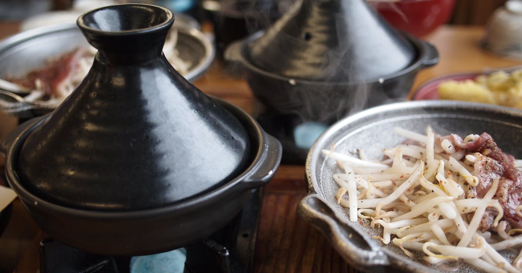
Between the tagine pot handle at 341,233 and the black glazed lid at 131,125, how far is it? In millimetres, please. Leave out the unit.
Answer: 169
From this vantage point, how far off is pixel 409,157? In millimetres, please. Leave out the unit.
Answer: 591
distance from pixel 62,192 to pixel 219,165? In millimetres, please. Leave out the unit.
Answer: 115
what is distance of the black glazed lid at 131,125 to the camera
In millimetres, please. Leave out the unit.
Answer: 450
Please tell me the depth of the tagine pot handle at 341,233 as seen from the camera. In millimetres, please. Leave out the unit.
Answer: 437
